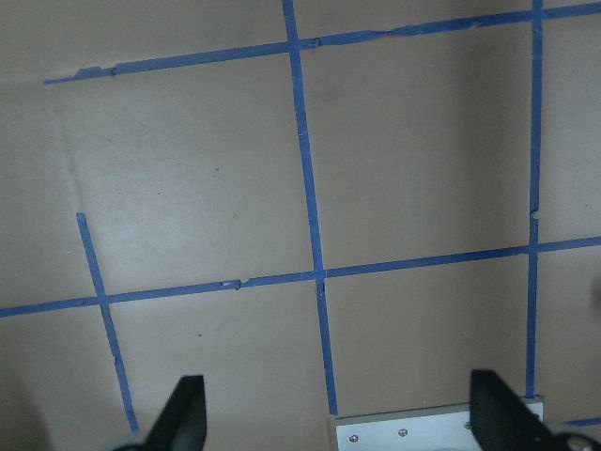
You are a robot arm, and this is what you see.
Input: Is the spot at pixel column 238, row 44 farther from the camera than the spot at pixel column 53, row 384, or is it the other way around?
Output: The spot at pixel column 53, row 384
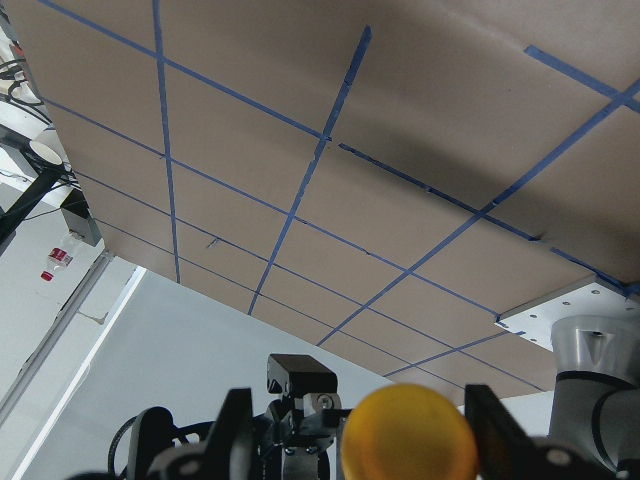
Input: Is the spot at pixel column 422, row 380 farther from the camera than the spot at pixel column 555, row 33, or is it the other way around?
Output: The spot at pixel column 422, row 380
